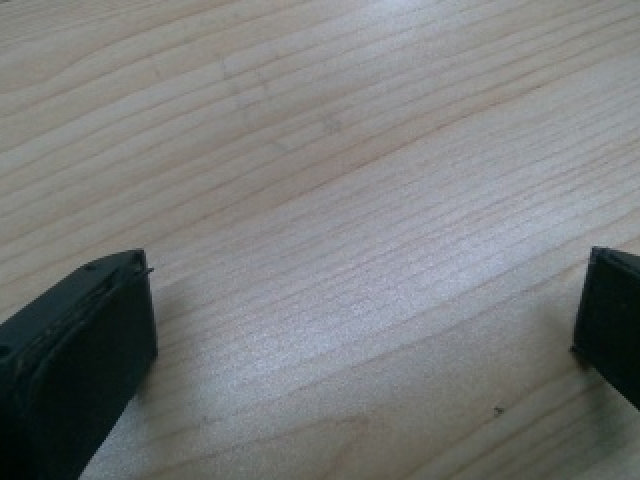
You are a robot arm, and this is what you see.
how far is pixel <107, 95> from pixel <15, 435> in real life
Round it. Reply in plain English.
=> roughly 10 cm
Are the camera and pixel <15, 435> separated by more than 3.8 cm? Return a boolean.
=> true
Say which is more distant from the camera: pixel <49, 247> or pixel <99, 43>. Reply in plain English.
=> Pixel <99, 43> is more distant.
